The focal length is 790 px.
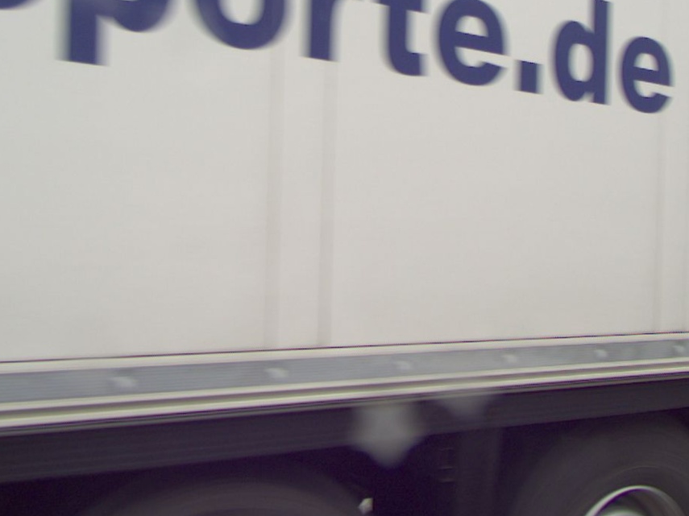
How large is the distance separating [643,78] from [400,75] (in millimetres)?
820

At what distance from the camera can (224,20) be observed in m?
1.47

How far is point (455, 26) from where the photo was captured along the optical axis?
190 cm

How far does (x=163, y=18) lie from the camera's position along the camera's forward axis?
4.93 ft

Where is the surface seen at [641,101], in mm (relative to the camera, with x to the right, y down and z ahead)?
(823, -418, 2229)

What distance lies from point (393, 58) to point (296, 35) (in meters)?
0.27

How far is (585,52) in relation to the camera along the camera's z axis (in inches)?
83.1

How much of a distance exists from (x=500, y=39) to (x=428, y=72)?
23 cm

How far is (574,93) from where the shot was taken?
6.85 feet

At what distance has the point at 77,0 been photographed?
1.29m

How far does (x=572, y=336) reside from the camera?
6.66 feet

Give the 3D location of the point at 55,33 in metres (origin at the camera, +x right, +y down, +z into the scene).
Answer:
(-0.48, -0.36, 1.29)

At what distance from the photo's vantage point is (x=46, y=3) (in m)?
1.26

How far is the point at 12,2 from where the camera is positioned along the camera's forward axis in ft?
4.14

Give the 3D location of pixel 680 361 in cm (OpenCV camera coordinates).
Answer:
(98, 29, 237)
